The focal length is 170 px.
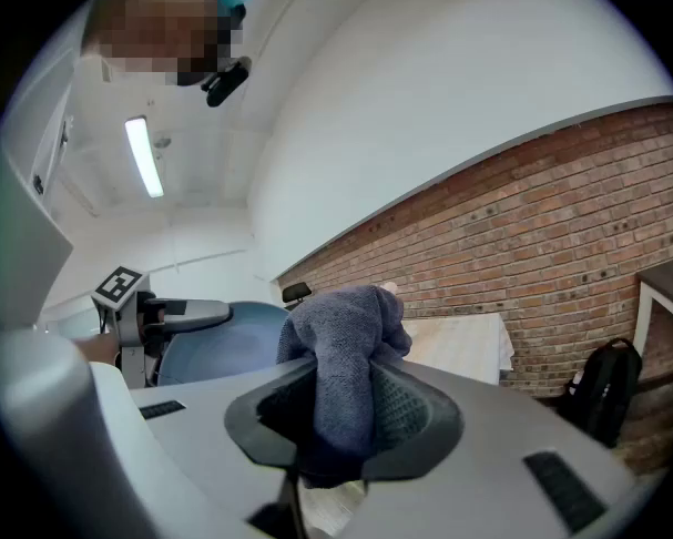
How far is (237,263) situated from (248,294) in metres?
0.72

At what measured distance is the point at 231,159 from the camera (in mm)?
2359

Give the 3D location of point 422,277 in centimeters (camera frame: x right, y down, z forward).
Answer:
(59.3, 5.7, 106.7)

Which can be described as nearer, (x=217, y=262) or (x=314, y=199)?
(x=314, y=199)

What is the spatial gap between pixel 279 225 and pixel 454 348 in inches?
94.63

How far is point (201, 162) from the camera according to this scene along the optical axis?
7.014 feet

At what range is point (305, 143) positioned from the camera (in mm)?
1458

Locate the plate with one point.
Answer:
(226, 336)

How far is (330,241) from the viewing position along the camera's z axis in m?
1.58

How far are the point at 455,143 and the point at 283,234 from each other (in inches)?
85.56

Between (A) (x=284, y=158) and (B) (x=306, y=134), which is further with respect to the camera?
(A) (x=284, y=158)

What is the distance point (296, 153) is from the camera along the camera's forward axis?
5.319ft

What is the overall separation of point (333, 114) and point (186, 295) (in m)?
3.72

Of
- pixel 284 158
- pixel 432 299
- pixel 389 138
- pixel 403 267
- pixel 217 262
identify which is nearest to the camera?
pixel 389 138

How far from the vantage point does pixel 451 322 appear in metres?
0.78

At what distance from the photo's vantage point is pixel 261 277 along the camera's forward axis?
3539 millimetres

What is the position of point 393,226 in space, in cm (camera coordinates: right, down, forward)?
(41.3, -31.4, 116.6)

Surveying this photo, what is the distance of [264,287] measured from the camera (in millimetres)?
3518
